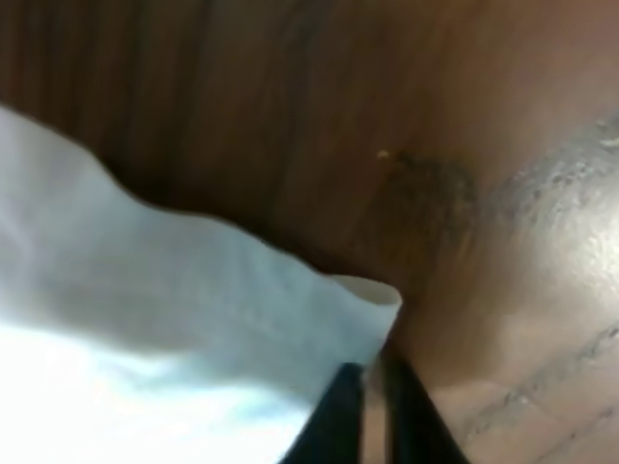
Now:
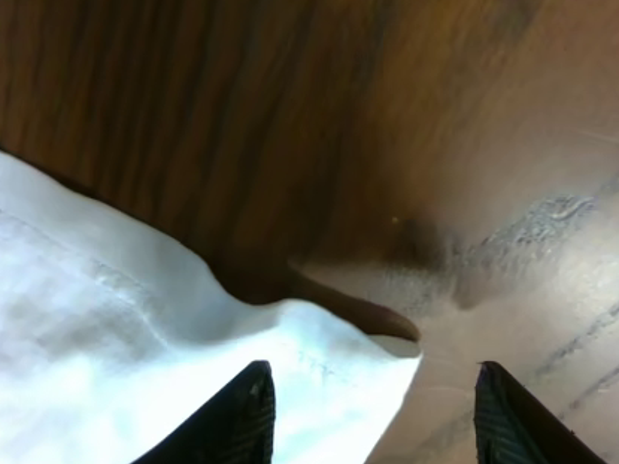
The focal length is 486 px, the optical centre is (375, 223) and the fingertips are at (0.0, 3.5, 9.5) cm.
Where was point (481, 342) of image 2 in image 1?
[503, 317]
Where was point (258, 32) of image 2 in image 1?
out of view
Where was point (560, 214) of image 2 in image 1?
[614, 140]
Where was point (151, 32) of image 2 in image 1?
out of view
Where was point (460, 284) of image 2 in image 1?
[474, 240]
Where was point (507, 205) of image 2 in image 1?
[540, 130]
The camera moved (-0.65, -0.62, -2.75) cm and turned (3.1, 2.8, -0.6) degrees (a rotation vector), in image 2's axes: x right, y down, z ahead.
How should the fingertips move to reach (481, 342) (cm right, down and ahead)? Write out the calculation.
In image 1: (503, 317)
Lens distortion: small
Corrected for the turn = (503, 317) rotated by (-3.1, -2.8, 0.6) degrees = (478, 345)
Disparity in x = 478 - 481 = -3 px, too small to triangulate
Depth by eye ≈ 11.6 cm
Right of the camera = (x - centre x) · depth / focal length = (481 - 375) · 11.6 / 486 = 2.5 cm
Down from the camera = (y - centre y) · depth / focal length = (342 - 223) · 11.6 / 486 = 2.8 cm
Offset = (right, down, depth) - fingertips = (2.5, 2.8, 11.6) - (0.0, 3.5, 9.5) = (2.5, -0.7, 2.1) cm
Between the fingers? no
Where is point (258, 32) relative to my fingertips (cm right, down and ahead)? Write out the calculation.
In image 1: out of view, so can't triangulate
Depth by eye ≈ 9.6 cm
Right of the camera = (x - centre x) · depth / focal length = (258 - 375) · 9.6 / 486 = -2.3 cm
Down from the camera = (y - centre y) · depth / focal length = (32 - 223) · 9.6 / 486 = -3.8 cm
Offset = (right, down, depth) - fingertips = (-2.3, -3.8, 9.6) - (0.0, 3.5, 9.5) = (-2.3, -7.3, 0.1) cm
Between the fingers? no
